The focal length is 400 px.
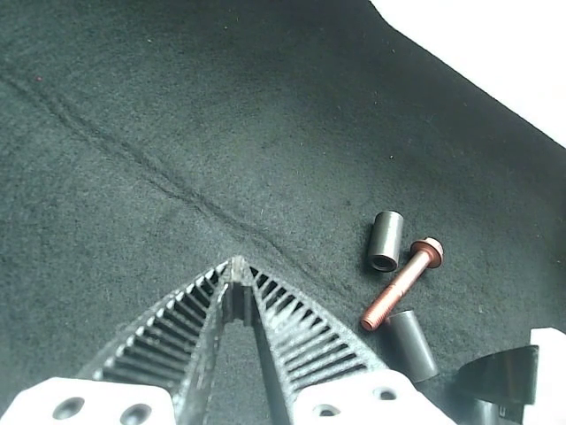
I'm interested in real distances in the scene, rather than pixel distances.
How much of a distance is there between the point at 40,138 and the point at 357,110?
20.8 centimetres

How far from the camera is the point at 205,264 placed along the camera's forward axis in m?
0.19

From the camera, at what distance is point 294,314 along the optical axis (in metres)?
0.10

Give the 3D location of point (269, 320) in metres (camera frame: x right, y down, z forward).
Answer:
(-0.001, 0.028, 0.100)

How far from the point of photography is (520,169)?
348 millimetres

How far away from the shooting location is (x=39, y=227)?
0.17 metres

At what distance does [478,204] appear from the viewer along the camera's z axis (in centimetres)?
30.1

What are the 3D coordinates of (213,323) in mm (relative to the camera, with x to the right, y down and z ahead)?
(-16, 30, 103)

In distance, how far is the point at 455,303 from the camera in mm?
244

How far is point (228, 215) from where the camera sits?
212mm

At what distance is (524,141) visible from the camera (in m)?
0.38

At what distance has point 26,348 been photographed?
0.15 metres

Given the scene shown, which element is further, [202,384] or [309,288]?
[309,288]

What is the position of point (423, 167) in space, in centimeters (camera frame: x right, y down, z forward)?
(10.9, -2.9, 29.7)

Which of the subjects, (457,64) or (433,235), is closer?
(433,235)

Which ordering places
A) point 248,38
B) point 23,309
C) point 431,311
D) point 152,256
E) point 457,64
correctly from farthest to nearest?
point 457,64
point 248,38
point 431,311
point 152,256
point 23,309

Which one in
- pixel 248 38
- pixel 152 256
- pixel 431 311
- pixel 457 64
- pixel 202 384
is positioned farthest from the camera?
pixel 457 64

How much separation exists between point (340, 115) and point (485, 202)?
130 millimetres

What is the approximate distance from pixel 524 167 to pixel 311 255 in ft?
0.81

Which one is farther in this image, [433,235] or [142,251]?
[433,235]

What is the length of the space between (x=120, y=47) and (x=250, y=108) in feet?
0.28

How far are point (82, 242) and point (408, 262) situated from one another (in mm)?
176

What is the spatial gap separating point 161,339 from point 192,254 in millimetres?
102
